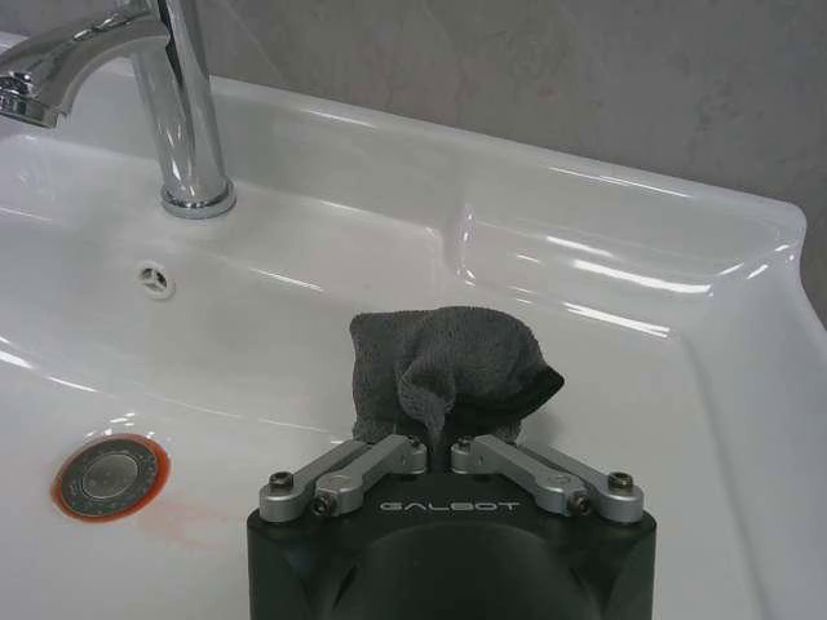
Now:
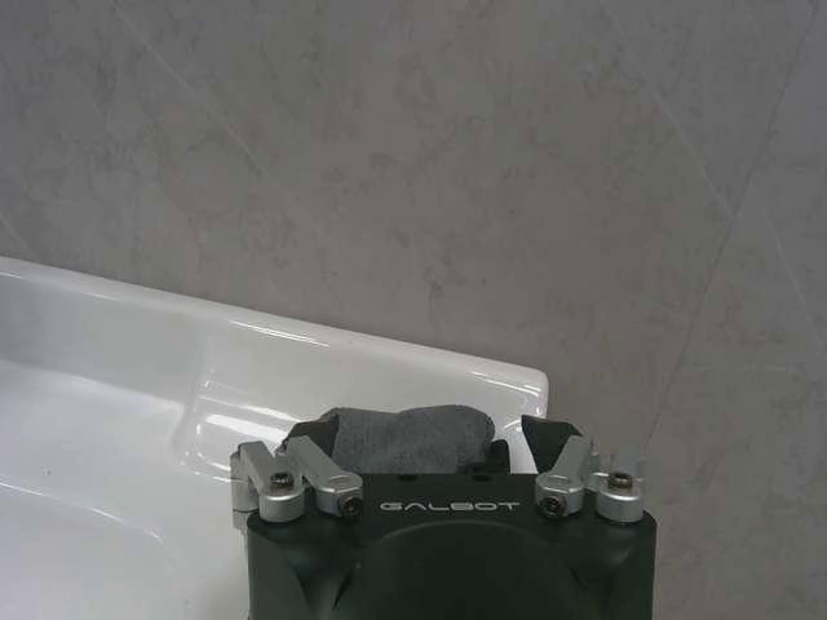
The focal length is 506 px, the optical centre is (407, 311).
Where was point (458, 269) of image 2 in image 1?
[738, 99]
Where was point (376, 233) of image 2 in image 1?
[660, 59]
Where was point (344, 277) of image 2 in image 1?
[610, 107]
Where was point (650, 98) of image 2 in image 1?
out of view
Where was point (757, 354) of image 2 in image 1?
out of view
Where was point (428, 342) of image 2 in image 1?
[679, 175]
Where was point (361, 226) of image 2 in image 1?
[644, 52]
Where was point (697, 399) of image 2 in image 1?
out of view
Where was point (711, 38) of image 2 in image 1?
out of view
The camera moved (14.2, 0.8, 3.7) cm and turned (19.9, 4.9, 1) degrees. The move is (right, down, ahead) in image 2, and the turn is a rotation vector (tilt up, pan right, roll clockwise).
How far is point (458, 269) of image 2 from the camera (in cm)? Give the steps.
Same point in image 1: (738, 99)
Lens distortion: small
Corrected for the turn = (738, 99) rotated by (-19.9, -4.9, -1) degrees = (655, 287)
Shift in x = 655 − 458 = 197 px
Pixels from centre = 655 − 407 = 248 px
Depth = (focal length × move right − pixels from centre × move ahead) / shift = (506 × 14.2 − 248 × 3.7) / 197 = (7185.2 − 917.6) / 197 = 6267.6 / 197 = 31.8 cm
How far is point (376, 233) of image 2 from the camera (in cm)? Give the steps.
Same point in image 1: (660, 59)
Lens distortion: small
Corrected for the turn = (660, 59) rotated by (-19.9, -4.9, -1) degrees = (584, 254)
Shift in x = 584 − 376 = 208 px
Pixels from centre = 584 − 407 = 177 px
Depth = (focal length × move right − pixels from centre × move ahead) / shift = (506 × 14.2 − 177 × 3.7) / 208 = (7185.2 − 654.9) / 208 = 6530.3 / 208 = 31.4 cm
